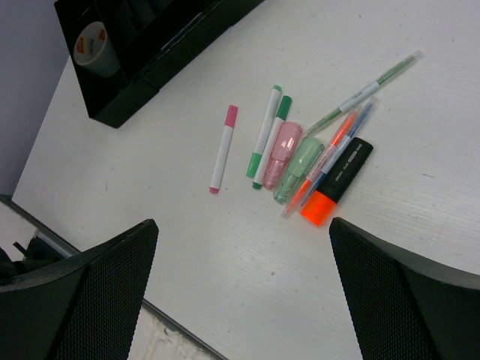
An arrow drawn on the photo from the pink-capped pen at column 223, row 148 to the long thin green pen at column 367, row 90 points which way horizontally, left or right? -> right
If the long thin green pen at column 367, row 90 tows the pink-capped pen at column 223, row 148 behind it, which way is the pair heading in the image, left or right? -> right
For 'the gripper does not have the orange-black highlighter at column 337, row 180 on its ___ side' to be inaccurate in the camera view, which word goes in the blank, left or right? -> right
